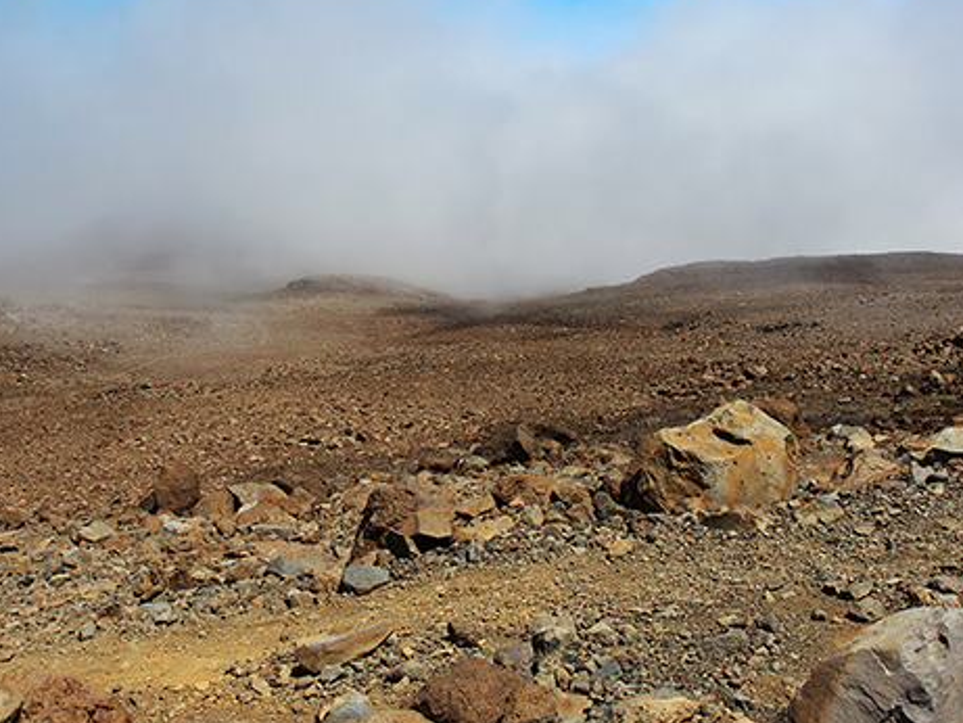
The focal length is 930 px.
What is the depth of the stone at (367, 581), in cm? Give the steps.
Edges: (340, 579), (389, 579)
Actual span ≈ 36.4 cm
Span in the image = 389 − 340 = 49 px
Distance from the camera = focal length × actual span ÷ span in the image = 930 × 36.4 ÷ 49 = 690.9 cm
